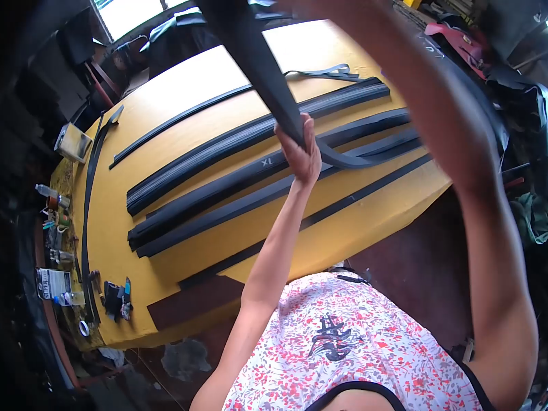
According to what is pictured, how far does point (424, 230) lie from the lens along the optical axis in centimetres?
105.9

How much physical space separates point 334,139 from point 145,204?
70.9 centimetres

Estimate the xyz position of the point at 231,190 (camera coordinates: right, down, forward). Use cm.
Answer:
(-13.1, -4.7, 64.4)

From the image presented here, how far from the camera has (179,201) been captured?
0.654m

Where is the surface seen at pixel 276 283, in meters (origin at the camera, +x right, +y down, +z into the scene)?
(0.001, 0.143, 0.368)

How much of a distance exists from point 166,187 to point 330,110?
650 mm

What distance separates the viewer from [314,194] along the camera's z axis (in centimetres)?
61.1

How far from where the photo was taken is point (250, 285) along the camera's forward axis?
1.174 feet

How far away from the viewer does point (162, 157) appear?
2.524 feet

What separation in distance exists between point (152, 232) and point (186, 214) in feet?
0.496

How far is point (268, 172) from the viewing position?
657mm

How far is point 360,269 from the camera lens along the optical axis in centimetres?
135.5

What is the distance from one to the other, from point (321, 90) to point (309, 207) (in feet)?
1.686

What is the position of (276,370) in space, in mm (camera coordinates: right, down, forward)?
(-4, 200, 199)

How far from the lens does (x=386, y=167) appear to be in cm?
63.0

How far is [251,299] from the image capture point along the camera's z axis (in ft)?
1.140
